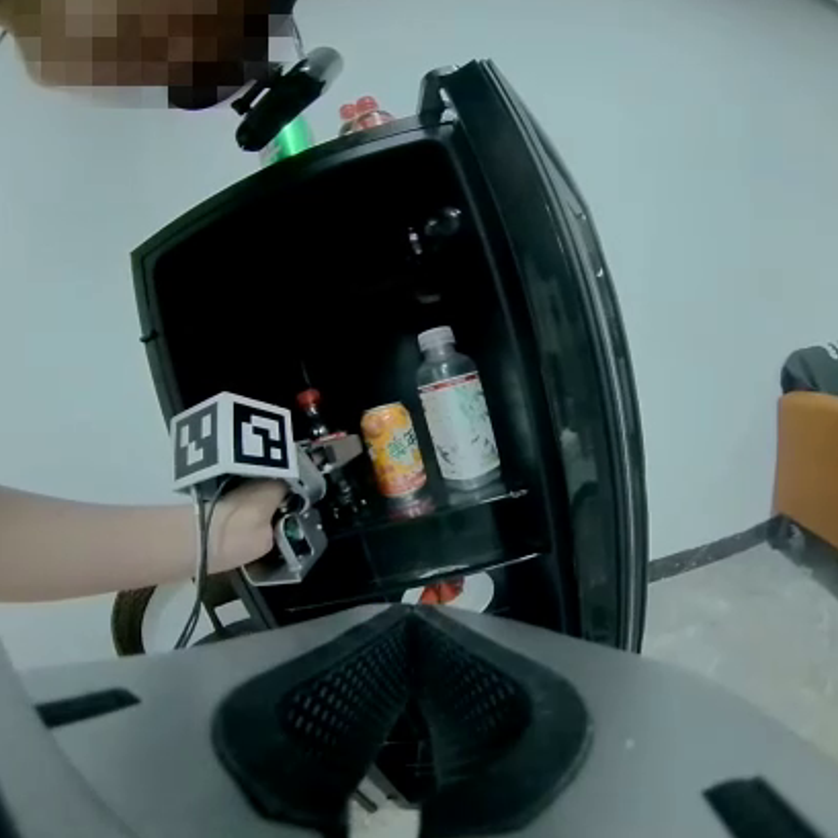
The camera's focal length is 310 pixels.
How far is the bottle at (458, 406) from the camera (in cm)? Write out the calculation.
Actual size ≈ 6.6 cm
Endpoints: (424, 415), (484, 401)
Apparent size = √((484 - 424)² + (415 - 401)²) = 62 px
Distance = focal length × actual size / apparent size = 310 × 6.6 / 62 = 33.0 cm
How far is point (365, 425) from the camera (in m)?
0.361
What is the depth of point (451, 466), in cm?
34.1
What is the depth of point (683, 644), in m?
0.682
